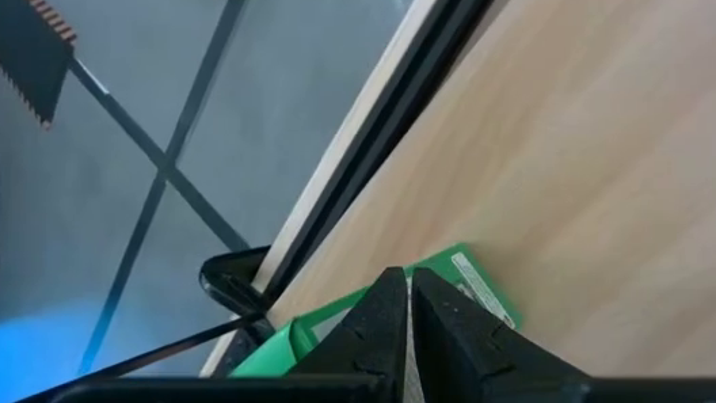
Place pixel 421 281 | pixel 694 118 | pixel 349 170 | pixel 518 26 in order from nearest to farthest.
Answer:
pixel 421 281, pixel 694 118, pixel 518 26, pixel 349 170

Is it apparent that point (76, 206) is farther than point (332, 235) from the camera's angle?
Yes

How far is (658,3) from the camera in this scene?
15.4cm

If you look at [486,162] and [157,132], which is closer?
[486,162]

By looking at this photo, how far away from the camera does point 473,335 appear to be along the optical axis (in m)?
0.07

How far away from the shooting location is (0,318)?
7.734 ft

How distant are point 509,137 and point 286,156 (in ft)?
3.80

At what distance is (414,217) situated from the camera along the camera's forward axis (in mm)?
207

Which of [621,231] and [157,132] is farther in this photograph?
[157,132]

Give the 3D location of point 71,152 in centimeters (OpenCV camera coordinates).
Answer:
(-123.4, -21.0, 191.0)

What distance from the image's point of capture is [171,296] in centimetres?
161.2

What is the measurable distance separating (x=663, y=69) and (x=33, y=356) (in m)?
2.83

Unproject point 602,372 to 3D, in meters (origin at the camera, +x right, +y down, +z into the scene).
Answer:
(0.097, 0.068, 0.169)

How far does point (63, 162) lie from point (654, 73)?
2276 mm

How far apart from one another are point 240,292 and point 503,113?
0.21m

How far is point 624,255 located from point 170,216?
1631 millimetres

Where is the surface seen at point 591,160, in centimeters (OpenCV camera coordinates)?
(9.1, -1.6, 16.8)

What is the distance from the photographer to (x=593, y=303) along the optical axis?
0.557ft

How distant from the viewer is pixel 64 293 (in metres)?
2.01

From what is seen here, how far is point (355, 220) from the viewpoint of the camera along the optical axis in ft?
0.73

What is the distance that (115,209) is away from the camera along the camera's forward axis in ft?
5.82

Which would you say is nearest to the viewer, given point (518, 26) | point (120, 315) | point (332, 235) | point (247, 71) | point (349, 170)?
point (518, 26)

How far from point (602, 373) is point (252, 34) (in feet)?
4.55
